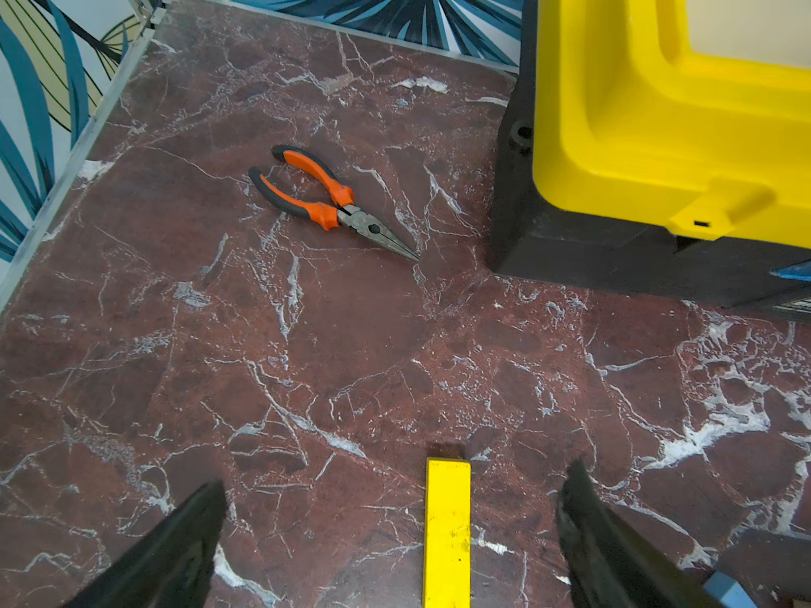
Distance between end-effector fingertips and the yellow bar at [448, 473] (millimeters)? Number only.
163

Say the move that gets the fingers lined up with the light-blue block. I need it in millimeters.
right 226, down 177

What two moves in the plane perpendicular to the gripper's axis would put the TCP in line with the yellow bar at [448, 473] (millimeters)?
right 42, down 121

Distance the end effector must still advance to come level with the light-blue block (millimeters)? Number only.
62

